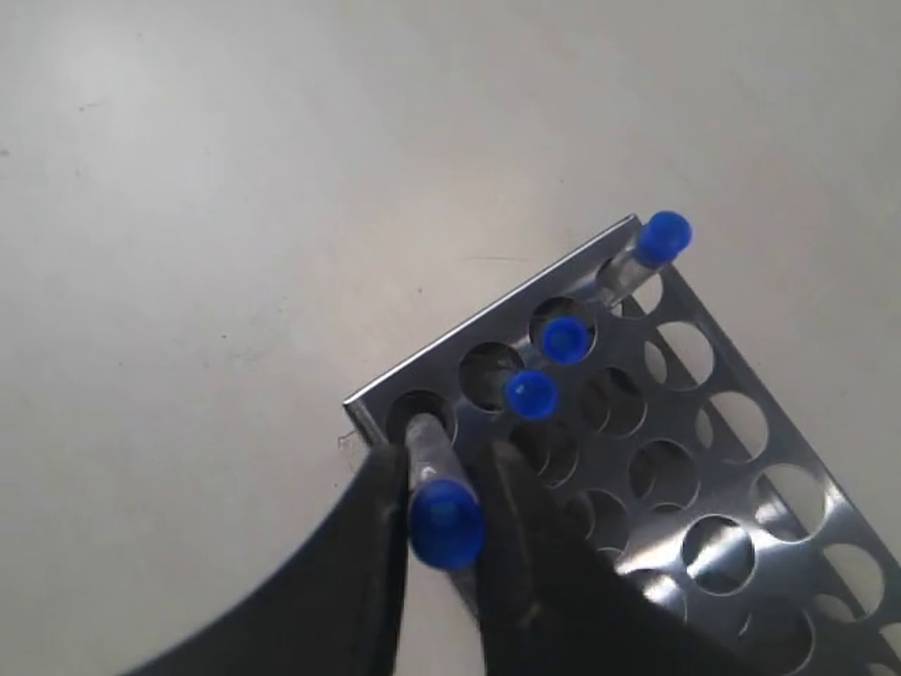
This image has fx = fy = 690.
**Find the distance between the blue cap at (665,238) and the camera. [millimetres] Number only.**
180

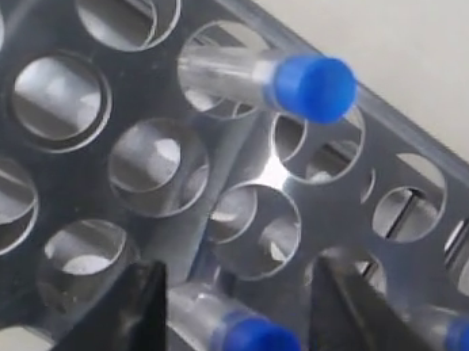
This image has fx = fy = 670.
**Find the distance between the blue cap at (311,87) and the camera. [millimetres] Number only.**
113

